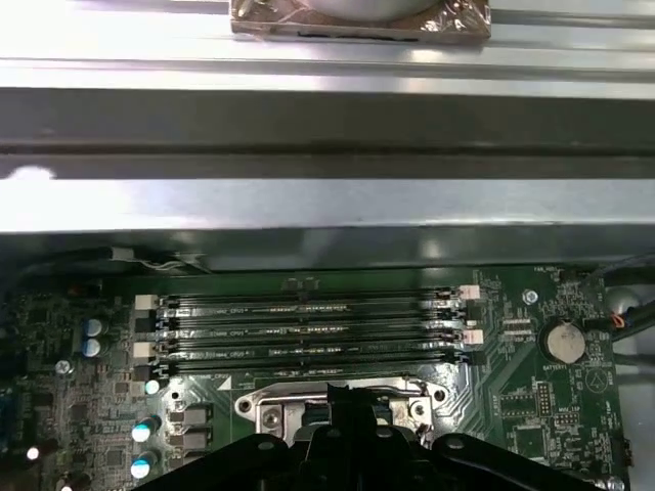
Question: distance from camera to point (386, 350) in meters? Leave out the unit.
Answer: 0.200

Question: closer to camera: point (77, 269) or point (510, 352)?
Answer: point (77, 269)

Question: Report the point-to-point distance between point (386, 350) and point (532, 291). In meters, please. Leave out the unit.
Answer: 0.084

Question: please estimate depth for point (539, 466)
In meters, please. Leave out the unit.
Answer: 0.098

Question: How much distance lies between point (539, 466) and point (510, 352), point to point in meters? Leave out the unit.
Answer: 0.118

